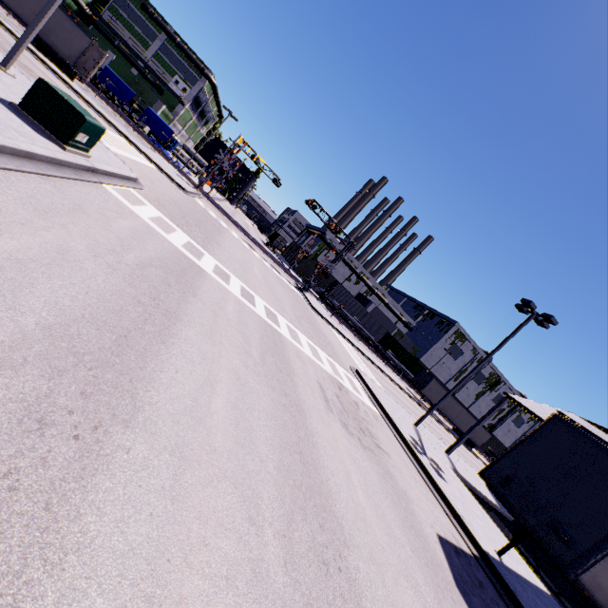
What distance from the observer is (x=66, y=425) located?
2.85 metres

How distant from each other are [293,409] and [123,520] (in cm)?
479

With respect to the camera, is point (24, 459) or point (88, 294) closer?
point (24, 459)

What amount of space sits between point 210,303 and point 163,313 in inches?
102

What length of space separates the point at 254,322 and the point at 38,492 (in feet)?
27.0

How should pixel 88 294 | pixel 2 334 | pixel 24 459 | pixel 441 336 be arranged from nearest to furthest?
pixel 24 459, pixel 2 334, pixel 88 294, pixel 441 336

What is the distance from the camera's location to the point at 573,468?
7387 millimetres

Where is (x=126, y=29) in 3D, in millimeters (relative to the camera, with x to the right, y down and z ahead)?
(-28066, -43416, 48156)

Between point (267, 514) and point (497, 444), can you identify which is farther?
point (497, 444)

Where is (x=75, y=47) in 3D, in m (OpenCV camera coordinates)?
(-17.85, -20.00, 23.75)

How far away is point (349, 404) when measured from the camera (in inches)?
459

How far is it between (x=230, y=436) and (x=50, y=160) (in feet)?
26.0

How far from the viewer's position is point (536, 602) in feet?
29.2

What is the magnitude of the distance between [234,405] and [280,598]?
2.73m

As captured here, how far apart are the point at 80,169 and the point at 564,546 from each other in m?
15.3

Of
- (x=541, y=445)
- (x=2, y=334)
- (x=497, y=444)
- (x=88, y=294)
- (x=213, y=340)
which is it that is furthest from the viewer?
(x=497, y=444)

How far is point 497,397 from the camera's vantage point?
7150 cm

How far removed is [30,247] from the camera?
4.50 m

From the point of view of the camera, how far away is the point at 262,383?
7.03 metres

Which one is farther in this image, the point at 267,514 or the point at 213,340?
the point at 213,340

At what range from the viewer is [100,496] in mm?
2598

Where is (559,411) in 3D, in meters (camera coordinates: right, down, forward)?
(7.11, 3.00, 8.47)

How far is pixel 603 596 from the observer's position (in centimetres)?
675
